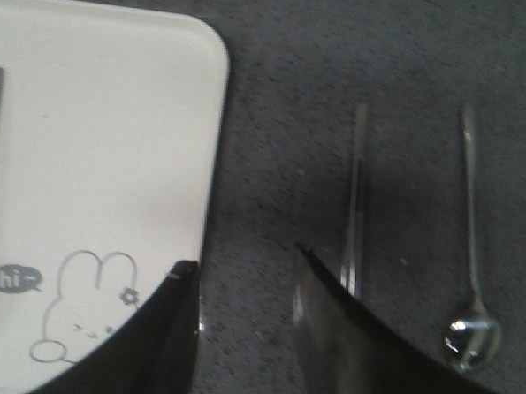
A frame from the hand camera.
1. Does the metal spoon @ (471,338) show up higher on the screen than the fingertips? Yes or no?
no
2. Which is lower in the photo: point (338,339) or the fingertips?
point (338,339)
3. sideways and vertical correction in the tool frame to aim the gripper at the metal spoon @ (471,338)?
right by 0.148 m / down by 0.134 m
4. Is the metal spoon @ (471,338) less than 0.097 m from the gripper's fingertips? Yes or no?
no
